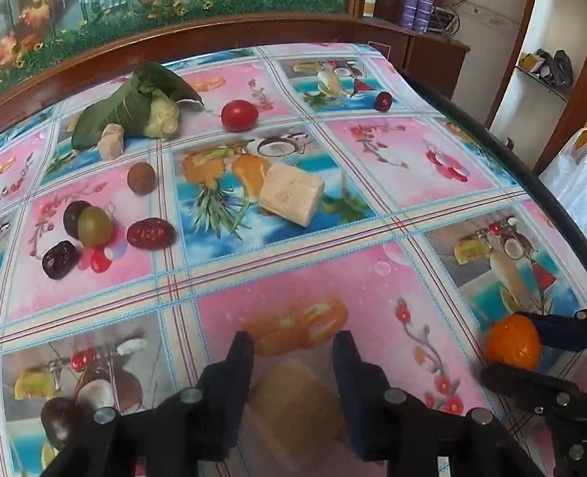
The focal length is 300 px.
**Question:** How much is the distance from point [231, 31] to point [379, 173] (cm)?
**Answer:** approx. 101.4 centimeters

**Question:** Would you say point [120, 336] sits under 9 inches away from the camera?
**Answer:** yes

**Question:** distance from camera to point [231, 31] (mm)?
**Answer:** approx. 880 millimeters

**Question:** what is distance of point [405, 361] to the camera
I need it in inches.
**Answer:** approx. 5.1 inches

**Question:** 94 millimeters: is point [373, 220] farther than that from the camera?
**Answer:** yes

